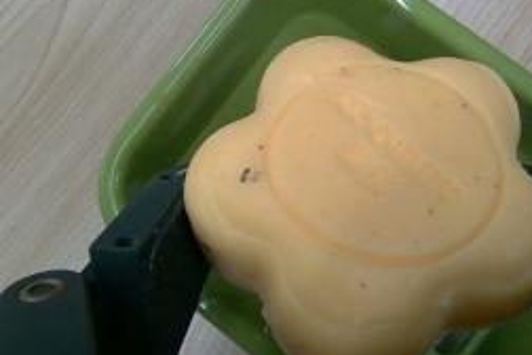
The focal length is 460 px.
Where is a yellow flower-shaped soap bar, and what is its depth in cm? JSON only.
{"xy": [372, 214], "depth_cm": 6.2}
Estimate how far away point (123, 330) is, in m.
0.07
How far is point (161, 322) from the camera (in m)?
0.07
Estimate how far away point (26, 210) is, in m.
0.14
